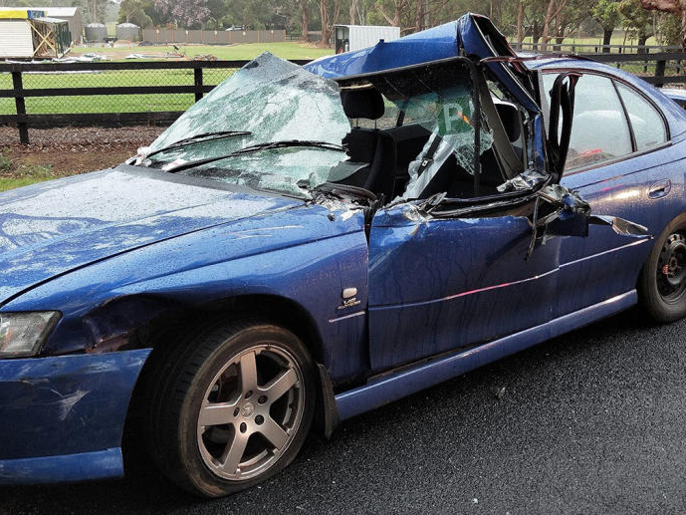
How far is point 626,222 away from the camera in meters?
3.50

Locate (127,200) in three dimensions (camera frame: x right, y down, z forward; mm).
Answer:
(-909, -240, 3153)

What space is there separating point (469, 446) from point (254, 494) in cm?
96

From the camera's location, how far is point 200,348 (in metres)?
2.56

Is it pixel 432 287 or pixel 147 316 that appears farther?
pixel 432 287

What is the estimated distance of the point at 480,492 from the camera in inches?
113

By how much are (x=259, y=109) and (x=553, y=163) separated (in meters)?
1.43

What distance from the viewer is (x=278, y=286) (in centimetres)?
269

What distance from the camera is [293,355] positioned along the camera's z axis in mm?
2836

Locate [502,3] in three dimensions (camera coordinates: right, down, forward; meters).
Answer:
(14.17, -22.64, 68.19)

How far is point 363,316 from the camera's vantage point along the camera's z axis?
2985mm

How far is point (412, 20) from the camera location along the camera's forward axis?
73185mm

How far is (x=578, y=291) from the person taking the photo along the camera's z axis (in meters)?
3.97

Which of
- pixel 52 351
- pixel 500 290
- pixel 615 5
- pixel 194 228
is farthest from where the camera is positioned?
pixel 615 5

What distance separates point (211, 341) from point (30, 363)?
1.96 feet

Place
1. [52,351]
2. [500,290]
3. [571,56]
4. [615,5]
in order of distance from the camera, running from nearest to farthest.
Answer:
[52,351] < [500,290] < [571,56] < [615,5]

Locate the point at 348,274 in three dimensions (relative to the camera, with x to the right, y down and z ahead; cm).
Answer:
(2, 6, 290)

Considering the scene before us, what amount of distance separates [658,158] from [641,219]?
1.30 feet

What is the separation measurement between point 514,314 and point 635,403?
717 millimetres

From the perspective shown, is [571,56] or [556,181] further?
[571,56]

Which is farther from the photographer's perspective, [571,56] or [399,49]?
[571,56]

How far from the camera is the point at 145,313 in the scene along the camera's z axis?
247 centimetres

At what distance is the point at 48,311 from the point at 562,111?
243 cm
